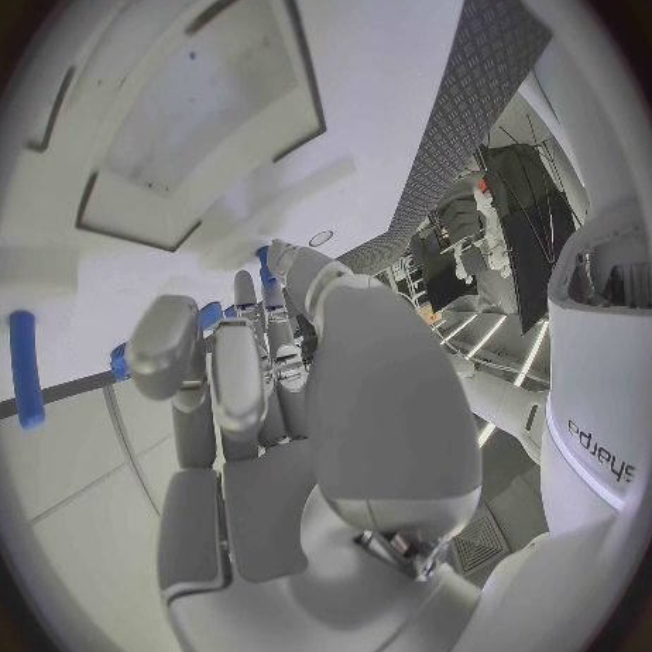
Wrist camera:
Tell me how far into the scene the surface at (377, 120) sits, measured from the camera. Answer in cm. 6.8cm.
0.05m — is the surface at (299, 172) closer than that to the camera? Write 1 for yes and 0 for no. 0
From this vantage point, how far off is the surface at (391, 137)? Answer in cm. 8.1cm.
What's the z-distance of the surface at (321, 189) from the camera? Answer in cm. 9.8cm.
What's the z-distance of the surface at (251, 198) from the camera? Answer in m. 0.076m.
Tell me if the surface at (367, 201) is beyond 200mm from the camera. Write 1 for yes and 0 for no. 0
